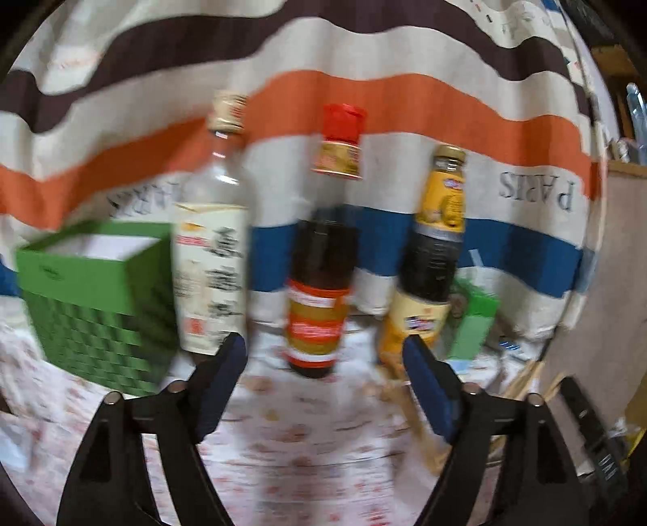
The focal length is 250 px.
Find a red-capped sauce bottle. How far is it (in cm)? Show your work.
Position in the image: (324, 254)
Edges: (296, 235), (357, 246)
Span in the image = sqrt((357 - 296)^2 + (246 - 235)^2) = 62 px
True span: about 5.4 cm
Distance = focal length * true span / span in the image = 250 * 5.4 / 62 = 21.8 cm
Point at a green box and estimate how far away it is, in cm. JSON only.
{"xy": [129, 342], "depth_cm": 14.0}
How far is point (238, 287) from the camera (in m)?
0.20
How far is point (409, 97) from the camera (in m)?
0.18
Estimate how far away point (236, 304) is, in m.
0.20
